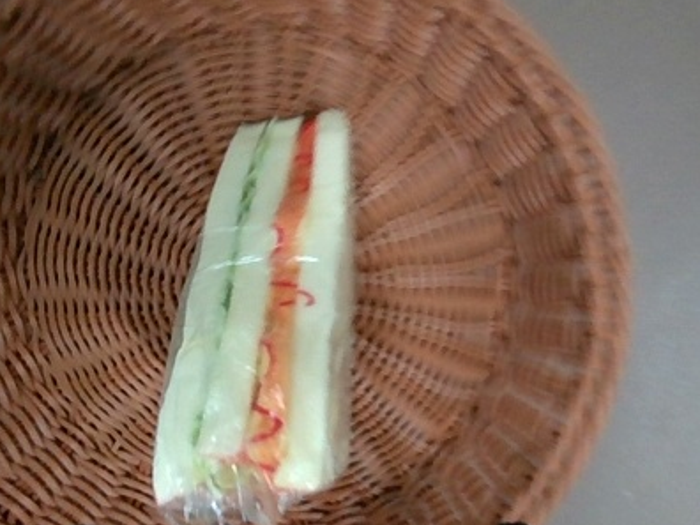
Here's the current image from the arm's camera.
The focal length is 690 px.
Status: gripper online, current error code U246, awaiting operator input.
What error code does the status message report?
The status message reports error code U246.
How far away does the basket near (506, 184) sit from the point where this was shot (centimetres)? A rough figure will do. Answer in JSON.
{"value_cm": 28}
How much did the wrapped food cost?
I can't tell its price from the photo.
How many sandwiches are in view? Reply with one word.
One
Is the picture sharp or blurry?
Somewhat blurry
